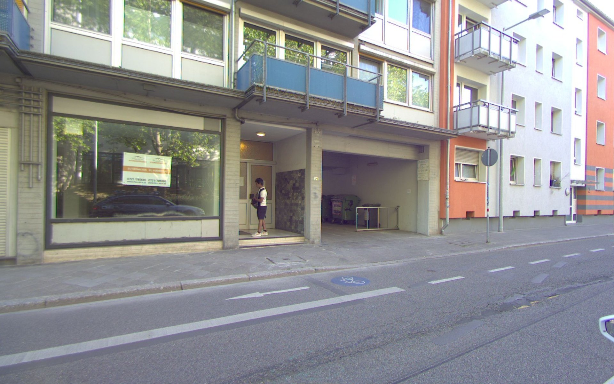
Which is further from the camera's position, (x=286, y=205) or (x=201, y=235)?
(x=286, y=205)

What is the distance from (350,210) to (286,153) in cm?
587

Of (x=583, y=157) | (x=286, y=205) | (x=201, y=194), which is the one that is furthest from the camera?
(x=583, y=157)

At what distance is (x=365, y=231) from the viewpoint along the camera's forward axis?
11508 mm

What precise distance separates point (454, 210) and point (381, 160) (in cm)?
379

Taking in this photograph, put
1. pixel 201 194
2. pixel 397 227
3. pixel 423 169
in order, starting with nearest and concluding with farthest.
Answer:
pixel 201 194 → pixel 423 169 → pixel 397 227

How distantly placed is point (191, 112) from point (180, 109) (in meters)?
0.29

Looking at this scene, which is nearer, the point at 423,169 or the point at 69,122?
the point at 69,122

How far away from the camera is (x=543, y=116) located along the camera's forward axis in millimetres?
16326

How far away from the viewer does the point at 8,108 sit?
610cm

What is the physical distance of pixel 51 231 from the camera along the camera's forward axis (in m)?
6.47

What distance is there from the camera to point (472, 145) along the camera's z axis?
13.3m

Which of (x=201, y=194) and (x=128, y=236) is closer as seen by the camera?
(x=128, y=236)

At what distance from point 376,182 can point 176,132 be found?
936cm

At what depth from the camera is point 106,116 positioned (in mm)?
6938

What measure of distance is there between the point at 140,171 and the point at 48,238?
2164 millimetres

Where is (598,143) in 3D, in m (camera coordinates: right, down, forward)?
(18.33, -3.08, 19.93)

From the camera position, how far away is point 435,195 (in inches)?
485

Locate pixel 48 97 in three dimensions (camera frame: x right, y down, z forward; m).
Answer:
(-5.32, -1.90, 6.42)

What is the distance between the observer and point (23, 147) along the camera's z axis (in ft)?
20.2

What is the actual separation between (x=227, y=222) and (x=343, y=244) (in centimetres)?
337

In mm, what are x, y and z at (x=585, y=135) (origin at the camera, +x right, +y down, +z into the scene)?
(16571, -3362, 18887)

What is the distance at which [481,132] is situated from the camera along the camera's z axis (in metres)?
12.6
